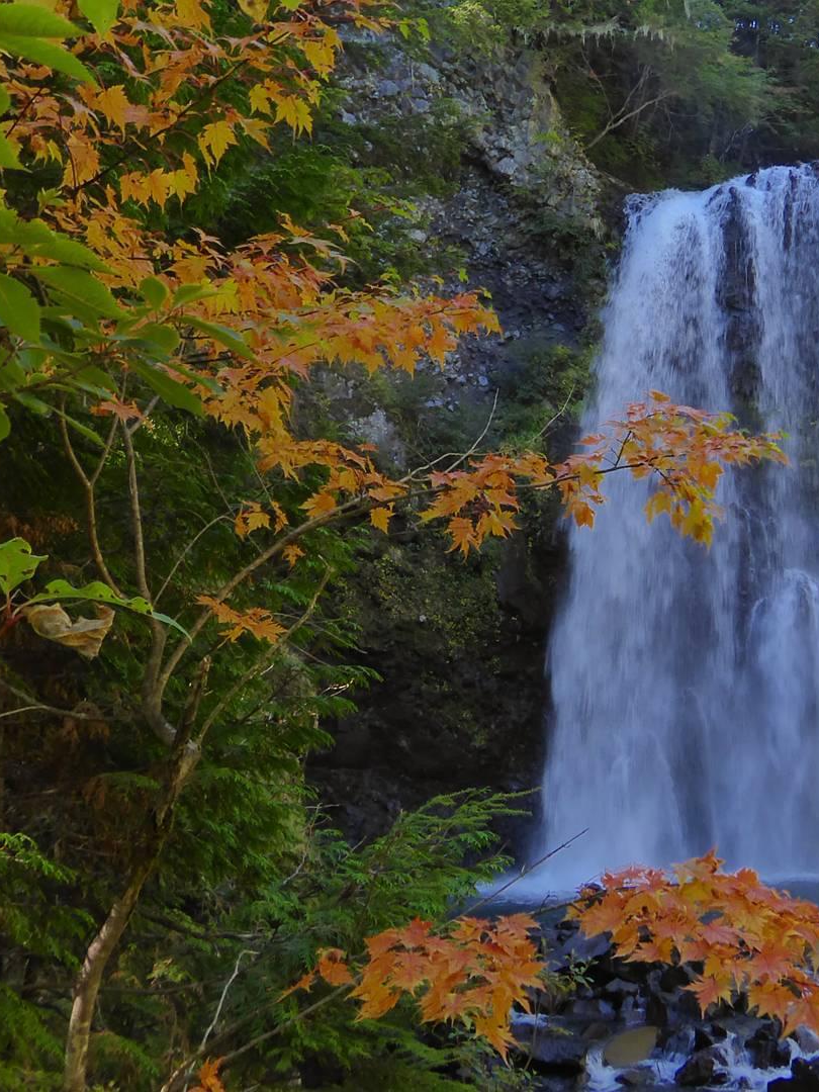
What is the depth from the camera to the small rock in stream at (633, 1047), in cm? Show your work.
Edge pixels: (602, 1060), (658, 1032)
True size across the line of sight ≈ 38.8 cm
Apparent size = √((658 − 602)² + (1060 − 1032)²) = 63 px
Focal length ≈ 940 px
Distance = focal length × true size ÷ apparent size = 940 × 38.8 ÷ 63 = 578.9 cm
